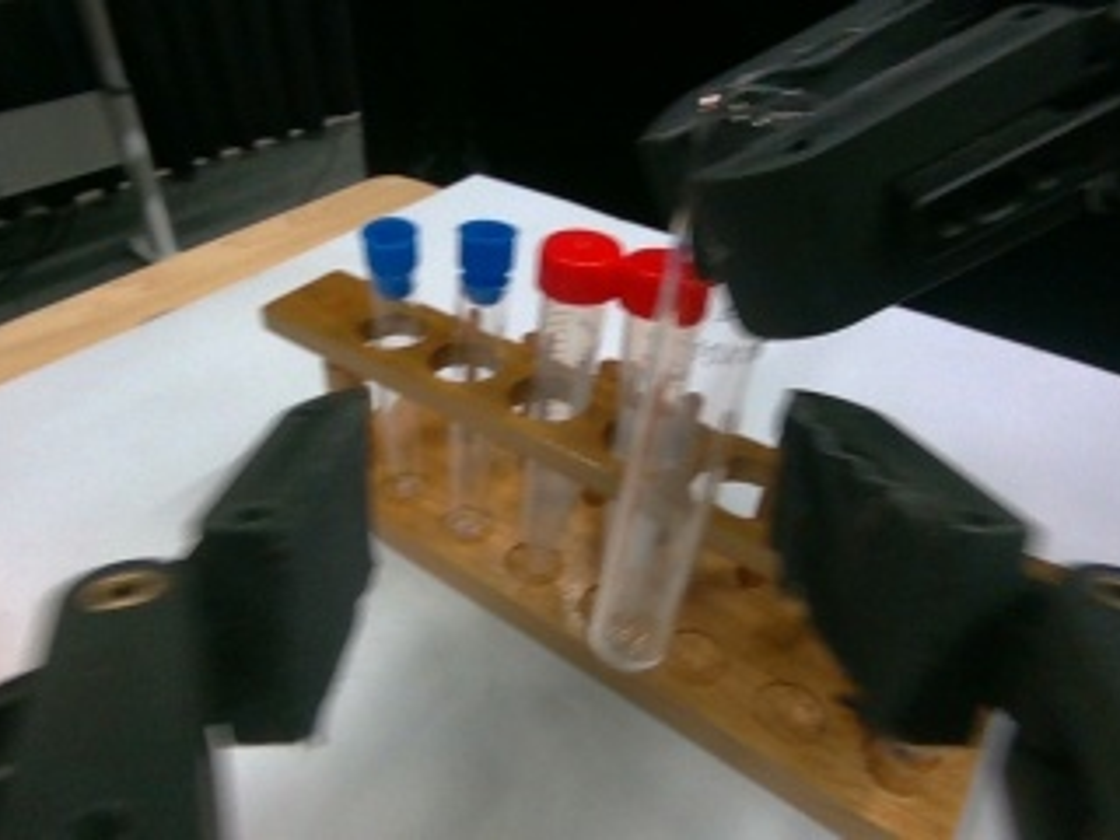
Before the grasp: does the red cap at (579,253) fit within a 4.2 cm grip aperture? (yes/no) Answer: yes
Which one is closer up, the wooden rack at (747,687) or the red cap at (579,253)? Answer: The nearer one is the red cap.
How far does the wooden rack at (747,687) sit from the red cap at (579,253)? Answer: Somewhere around 13.5 cm.
